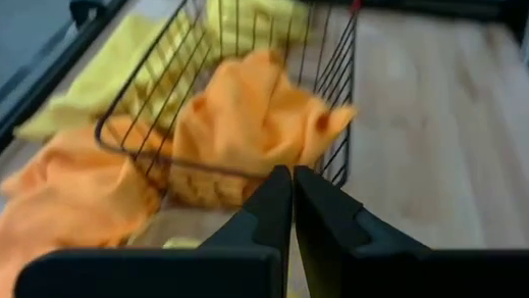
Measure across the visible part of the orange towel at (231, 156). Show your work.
Physical size ≈ 18.8 cm
Opposite edges: (190, 204), (292, 85)
Apparent size = sqrt((292 - 190)^2 + (204 - 85)^2) = 157 px
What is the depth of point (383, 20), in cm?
61.2
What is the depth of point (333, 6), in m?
0.64
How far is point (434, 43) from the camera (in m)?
0.57
